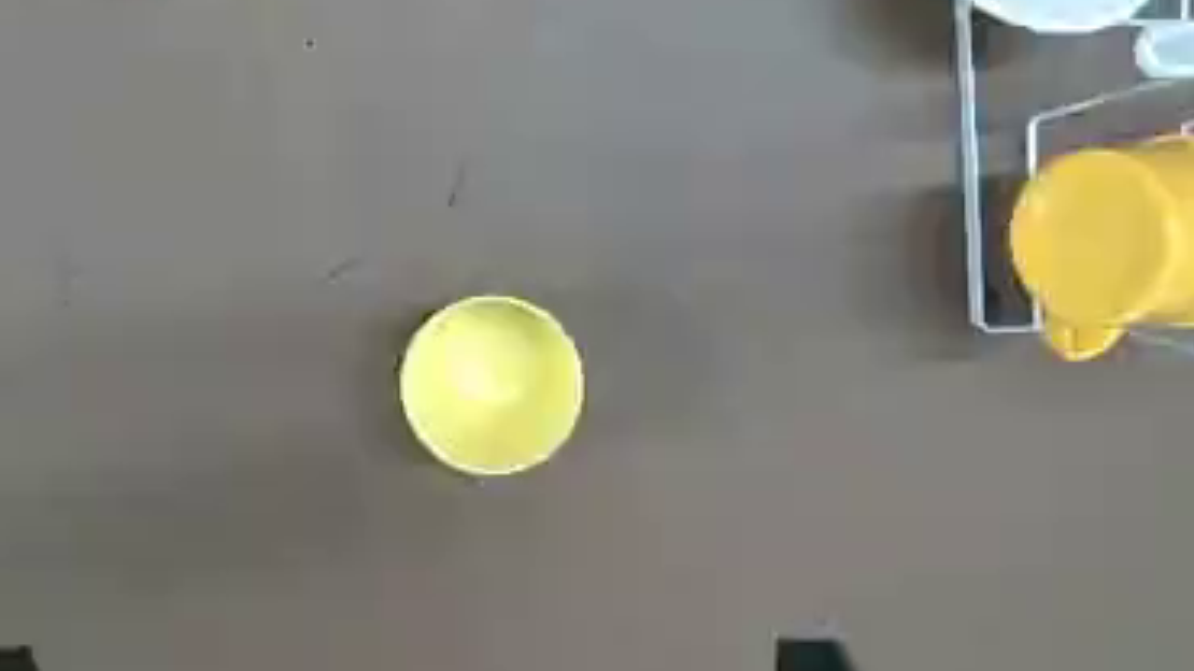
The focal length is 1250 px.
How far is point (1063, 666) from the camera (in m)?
0.609
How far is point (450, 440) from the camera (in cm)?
54.4
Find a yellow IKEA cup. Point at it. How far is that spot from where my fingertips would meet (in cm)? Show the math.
Where the fingertips would meet: at (419, 649), depth ~ 15.6 cm
Yellow IKEA cup: at (1163, 230), depth ~ 43.6 cm
Forward = object depth - fingertip depth = 43.6 - 15.6 = 28.0 cm
Right of the fingertips ~ 24.5 cm
Down from the fingertips ~ -4.8 cm
Straight-line distance = sqrt(forward**2 + right**2 + down**2) = sqrt(28.0**2 + 24.5**2 + (-4.8)**2) = 37.5 cm
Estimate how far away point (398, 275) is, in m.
0.605
